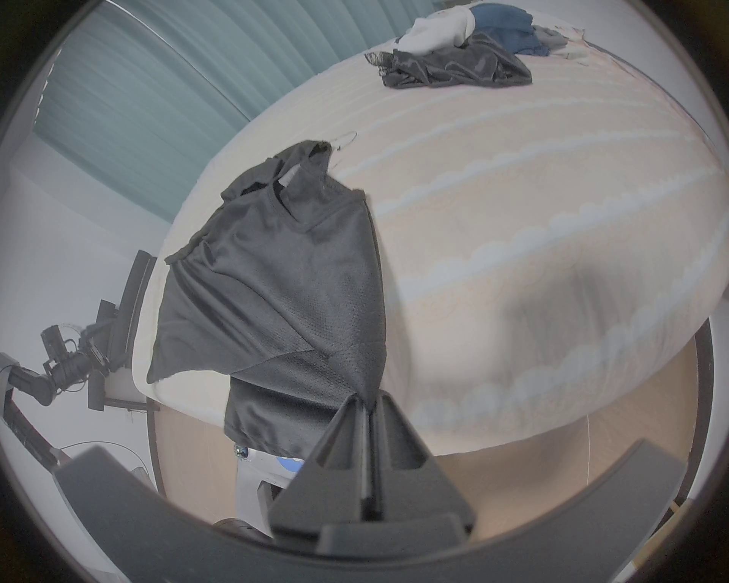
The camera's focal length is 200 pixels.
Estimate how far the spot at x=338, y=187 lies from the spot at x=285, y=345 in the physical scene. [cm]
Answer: Best guess: 15 centimeters.
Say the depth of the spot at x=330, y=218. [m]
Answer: About 0.16 meters.
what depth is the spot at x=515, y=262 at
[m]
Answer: About 0.10 meters from the camera.
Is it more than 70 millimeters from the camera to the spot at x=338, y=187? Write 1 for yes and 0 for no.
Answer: 1
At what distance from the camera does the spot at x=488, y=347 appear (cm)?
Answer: Close to 9 centimeters.
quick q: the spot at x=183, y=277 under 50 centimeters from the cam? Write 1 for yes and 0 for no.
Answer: 1
